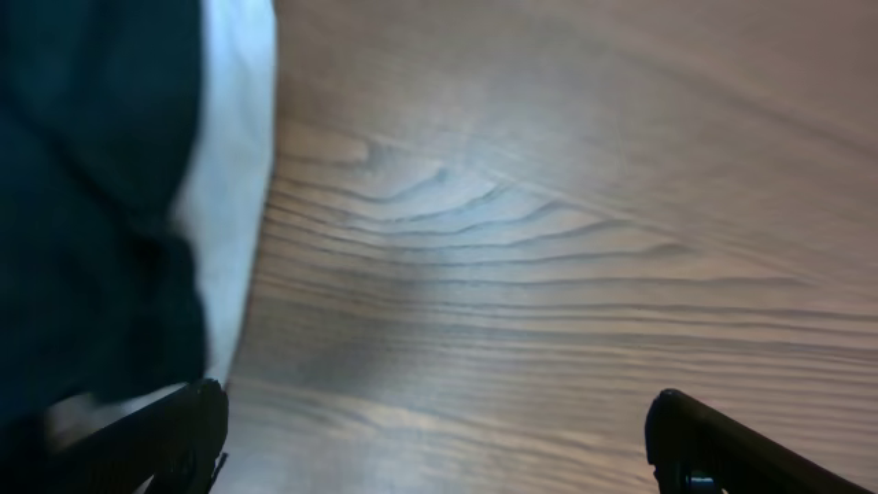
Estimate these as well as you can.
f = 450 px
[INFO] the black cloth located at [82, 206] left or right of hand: left
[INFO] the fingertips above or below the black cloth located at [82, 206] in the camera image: below
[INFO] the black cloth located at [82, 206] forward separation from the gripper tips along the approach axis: 79 millimetres
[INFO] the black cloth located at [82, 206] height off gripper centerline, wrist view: up 15 millimetres
